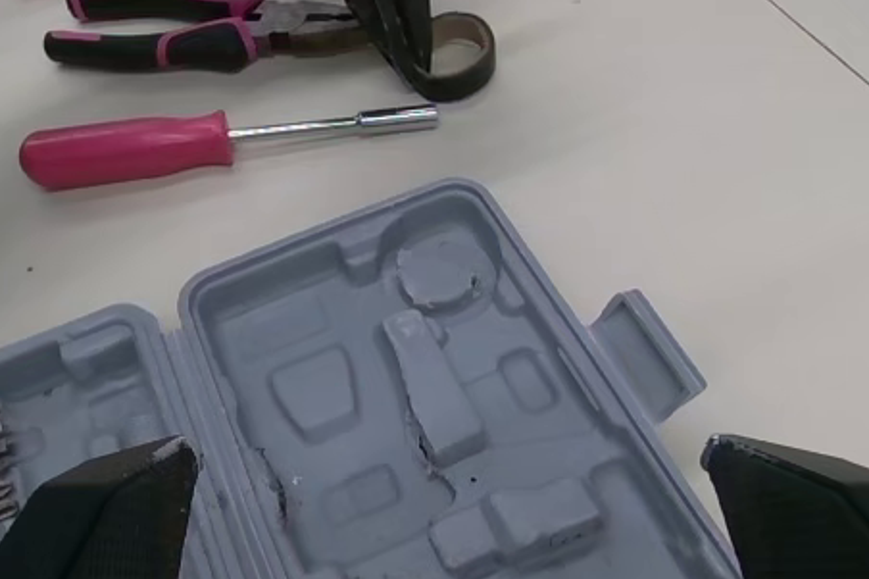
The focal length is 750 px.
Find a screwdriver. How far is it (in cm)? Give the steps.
Position in the image: (147, 147)
Opposite edges: (22, 163), (438, 111)
Apparent size = √((438 − 22)² + (163 − 111)²) = 419 px
Actual size ≈ 16.8 cm
Distance from the camera = focal length × actual size ÷ apparent size = 750 × 16.8 ÷ 419 = 30.1 cm
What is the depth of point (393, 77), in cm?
32.1
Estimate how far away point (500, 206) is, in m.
0.265
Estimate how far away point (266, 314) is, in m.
0.262
